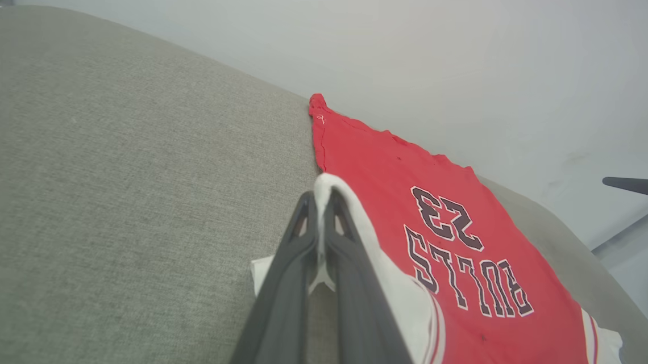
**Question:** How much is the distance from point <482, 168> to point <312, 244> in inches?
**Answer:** 32.4 inches

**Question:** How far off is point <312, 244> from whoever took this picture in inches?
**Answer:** 3.1 inches

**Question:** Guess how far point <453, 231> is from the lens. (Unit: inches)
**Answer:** 12.7 inches

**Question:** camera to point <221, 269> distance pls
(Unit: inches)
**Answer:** 7.1 inches

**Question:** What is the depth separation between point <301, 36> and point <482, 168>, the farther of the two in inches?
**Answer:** 8.4 inches

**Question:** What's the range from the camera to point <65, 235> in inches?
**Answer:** 6.1 inches

